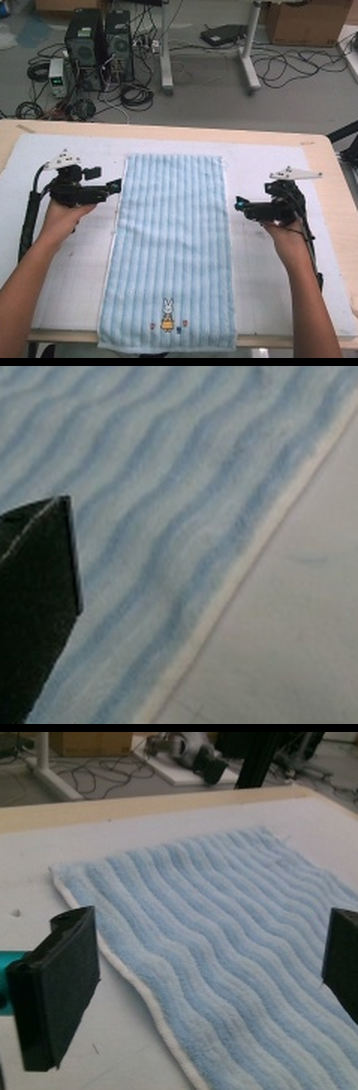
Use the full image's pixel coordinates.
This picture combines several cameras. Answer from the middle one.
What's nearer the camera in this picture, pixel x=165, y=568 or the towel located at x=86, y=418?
pixel x=165, y=568
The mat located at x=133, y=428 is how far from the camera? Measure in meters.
around 0.235 m
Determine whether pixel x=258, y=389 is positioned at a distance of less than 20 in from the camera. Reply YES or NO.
YES
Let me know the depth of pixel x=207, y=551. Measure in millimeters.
around 194 mm
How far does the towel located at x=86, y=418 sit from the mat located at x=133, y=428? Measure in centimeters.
around 2.4 cm
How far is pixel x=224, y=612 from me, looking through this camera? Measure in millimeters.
around 179 mm
